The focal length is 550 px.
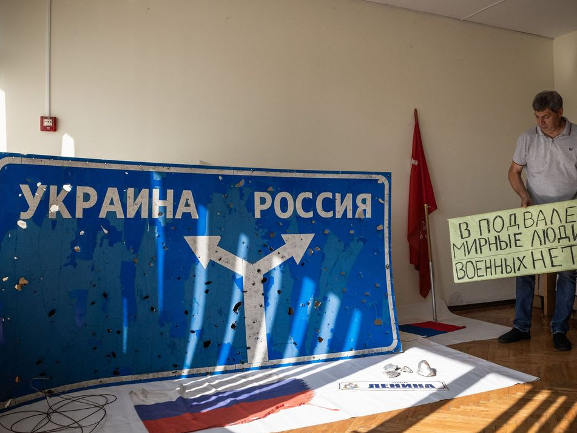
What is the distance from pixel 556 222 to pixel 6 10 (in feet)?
11.3

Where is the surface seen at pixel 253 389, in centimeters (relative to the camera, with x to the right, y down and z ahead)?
(-17, 83, 265)

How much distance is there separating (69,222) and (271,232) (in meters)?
1.03

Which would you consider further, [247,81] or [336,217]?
[247,81]

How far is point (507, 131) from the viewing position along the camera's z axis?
5056mm

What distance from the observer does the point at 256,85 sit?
13.2 feet

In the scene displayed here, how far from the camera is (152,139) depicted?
145 inches

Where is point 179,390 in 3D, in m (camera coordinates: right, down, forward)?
(-0.51, 0.82, 2.62)

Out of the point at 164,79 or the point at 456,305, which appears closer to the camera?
the point at 164,79

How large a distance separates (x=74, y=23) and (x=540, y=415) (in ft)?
11.1

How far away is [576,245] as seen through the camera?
118 inches

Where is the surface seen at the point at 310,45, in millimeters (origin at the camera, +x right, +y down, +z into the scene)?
(175, -1319, 4200)

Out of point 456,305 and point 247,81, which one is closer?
point 247,81

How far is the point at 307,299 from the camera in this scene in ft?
10.2

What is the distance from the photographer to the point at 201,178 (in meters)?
2.99

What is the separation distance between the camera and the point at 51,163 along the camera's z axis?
2681 millimetres

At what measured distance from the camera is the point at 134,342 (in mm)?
2772

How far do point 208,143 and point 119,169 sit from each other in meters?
1.10

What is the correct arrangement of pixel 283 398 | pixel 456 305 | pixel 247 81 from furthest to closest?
pixel 456 305 > pixel 247 81 > pixel 283 398

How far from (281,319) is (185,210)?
0.79 m

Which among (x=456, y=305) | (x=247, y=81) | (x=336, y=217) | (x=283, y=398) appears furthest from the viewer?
(x=456, y=305)

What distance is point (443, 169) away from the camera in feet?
15.6

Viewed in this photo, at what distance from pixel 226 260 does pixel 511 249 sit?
166 centimetres
